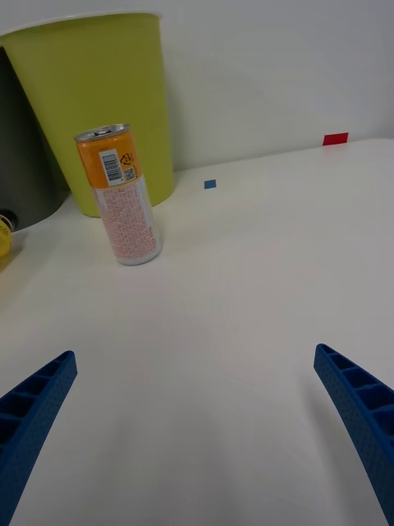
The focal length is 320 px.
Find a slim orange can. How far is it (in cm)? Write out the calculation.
Location: (121, 195)
Endpoints: (100, 126), (138, 263)
Size in pixels = √((138 − 100)² + (263 − 126)²) = 142 px
True size ≈ 13.9 cm
Depth = focal length × true size ÷ size in pixels = 320 × 13.9 ÷ 142 = 31.3 cm
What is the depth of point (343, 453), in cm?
15.9
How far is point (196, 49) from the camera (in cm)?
50.8
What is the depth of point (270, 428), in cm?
17.5
